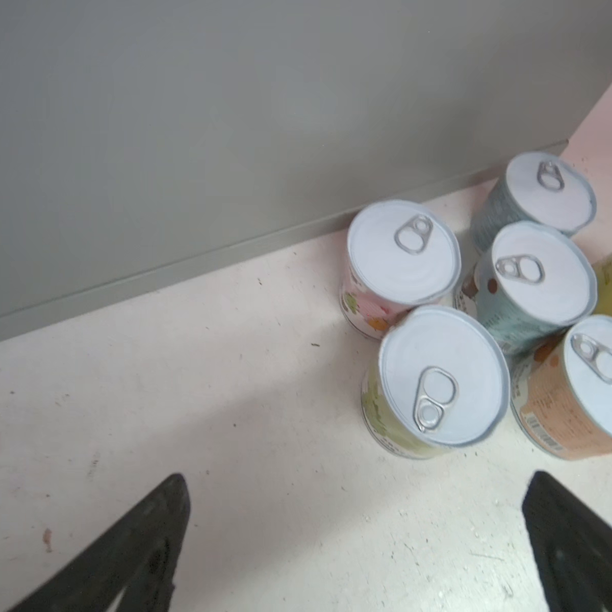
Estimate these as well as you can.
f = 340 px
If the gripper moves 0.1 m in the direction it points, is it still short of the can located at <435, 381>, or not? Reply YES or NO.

NO

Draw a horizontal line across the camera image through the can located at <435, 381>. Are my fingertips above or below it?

Below

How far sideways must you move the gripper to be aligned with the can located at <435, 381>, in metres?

Right by 0.045 m

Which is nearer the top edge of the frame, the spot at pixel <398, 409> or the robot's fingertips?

The spot at pixel <398, 409>

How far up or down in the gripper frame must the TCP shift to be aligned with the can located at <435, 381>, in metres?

Down by 0.033 m

